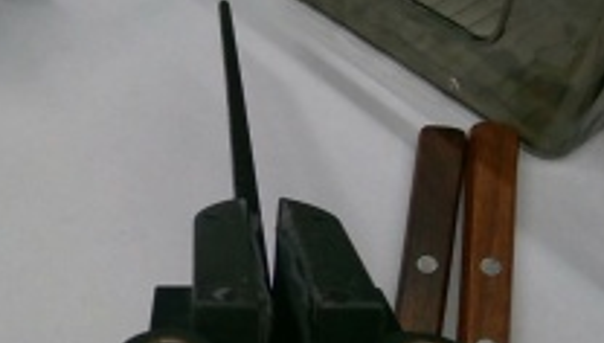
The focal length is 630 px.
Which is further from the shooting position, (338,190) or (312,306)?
(338,190)

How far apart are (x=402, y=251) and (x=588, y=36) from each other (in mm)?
83

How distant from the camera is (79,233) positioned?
21.5 cm

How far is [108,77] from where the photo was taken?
0.272 metres

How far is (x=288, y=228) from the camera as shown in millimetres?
94

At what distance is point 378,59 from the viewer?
0.276 metres

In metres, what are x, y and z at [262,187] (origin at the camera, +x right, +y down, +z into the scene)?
(-0.015, 0.006, 0.230)

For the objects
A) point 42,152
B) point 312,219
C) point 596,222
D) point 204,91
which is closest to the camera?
point 312,219

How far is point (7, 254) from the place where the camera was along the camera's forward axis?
0.208 m

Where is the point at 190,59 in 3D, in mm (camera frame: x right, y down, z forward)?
(-50, -50, 279)

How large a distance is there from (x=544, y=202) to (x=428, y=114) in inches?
2.09

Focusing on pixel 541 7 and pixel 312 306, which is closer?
pixel 312 306

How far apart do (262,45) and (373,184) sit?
3.60 inches

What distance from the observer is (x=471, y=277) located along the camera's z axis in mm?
195

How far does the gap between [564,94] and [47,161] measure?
18.5 centimetres

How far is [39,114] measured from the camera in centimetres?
25.6

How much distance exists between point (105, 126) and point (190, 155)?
40 millimetres

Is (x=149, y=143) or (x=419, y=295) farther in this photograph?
(x=149, y=143)

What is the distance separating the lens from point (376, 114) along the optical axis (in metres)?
0.254

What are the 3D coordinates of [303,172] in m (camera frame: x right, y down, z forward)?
(0.000, 0.001, 0.234)

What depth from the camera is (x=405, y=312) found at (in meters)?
0.187

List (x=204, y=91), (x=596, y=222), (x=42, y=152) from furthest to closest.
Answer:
(x=204, y=91) → (x=42, y=152) → (x=596, y=222)

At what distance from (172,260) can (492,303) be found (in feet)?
0.324
